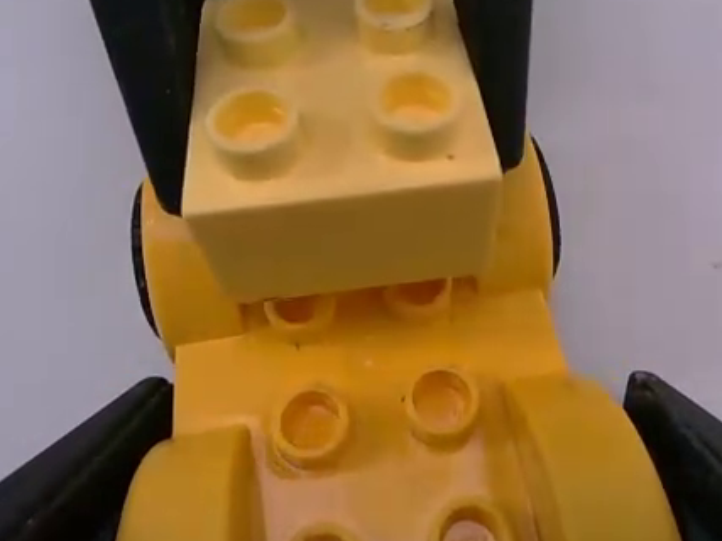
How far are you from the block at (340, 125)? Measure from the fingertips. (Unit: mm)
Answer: 46 mm
